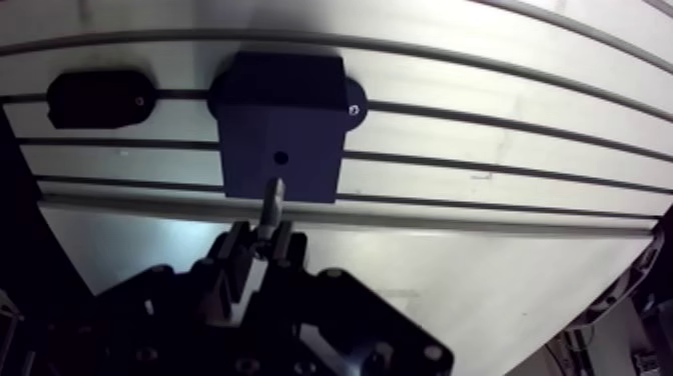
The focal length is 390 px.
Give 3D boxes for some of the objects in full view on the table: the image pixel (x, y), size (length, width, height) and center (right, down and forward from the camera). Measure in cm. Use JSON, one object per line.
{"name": "black plastic part", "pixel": [90, 99], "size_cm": [10.3, 4.0, 2.2], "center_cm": [-18.7, -7.2, 25.4]}

